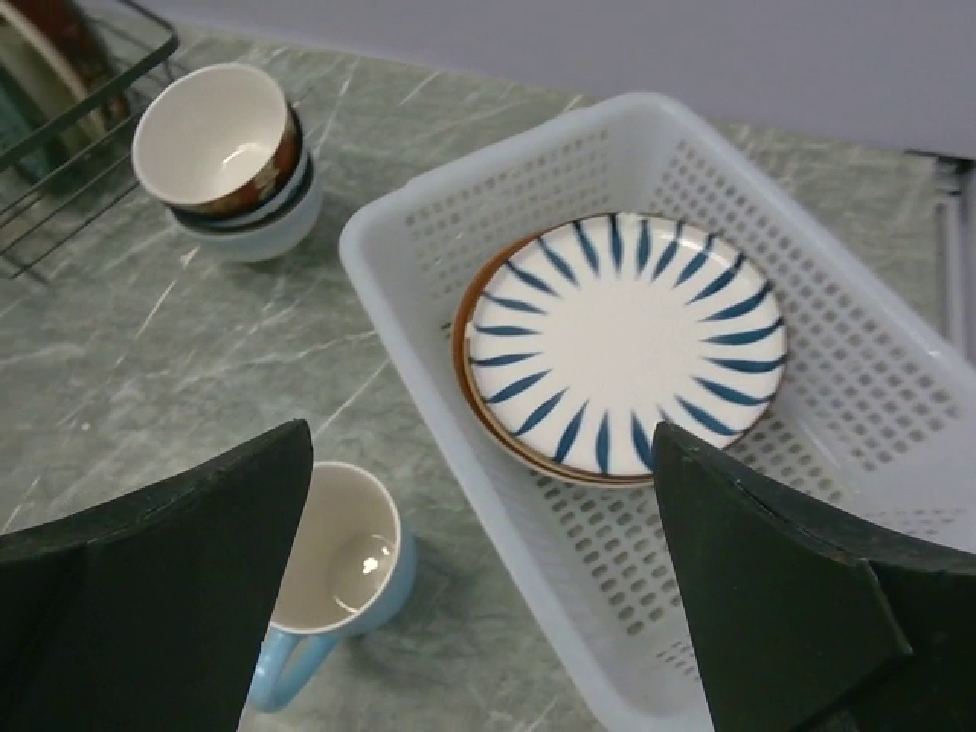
How far does the arm still need to advance before the fingertips are even with the light blue mug? I need it in inches.
2.2 inches
Checking alignment with the white lattice plastic bin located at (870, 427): does the arm go left or right?
Right
Tell me which way, left or right, the TCP should go for the navy-striped plate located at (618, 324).
Right
Would the hand remain short of the navy-striped plate following a 10 inches forward move along its axis?
No
